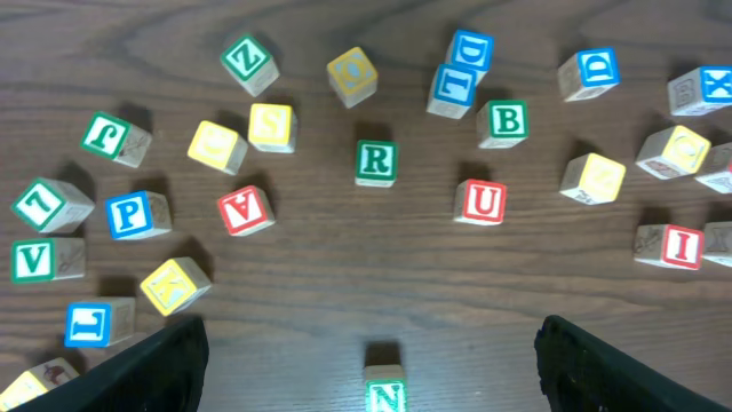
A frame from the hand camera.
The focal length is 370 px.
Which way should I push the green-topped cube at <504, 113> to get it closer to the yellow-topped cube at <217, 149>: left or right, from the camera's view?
left
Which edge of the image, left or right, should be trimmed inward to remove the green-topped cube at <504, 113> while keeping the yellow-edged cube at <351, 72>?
right
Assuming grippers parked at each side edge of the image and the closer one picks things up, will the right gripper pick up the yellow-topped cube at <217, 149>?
no
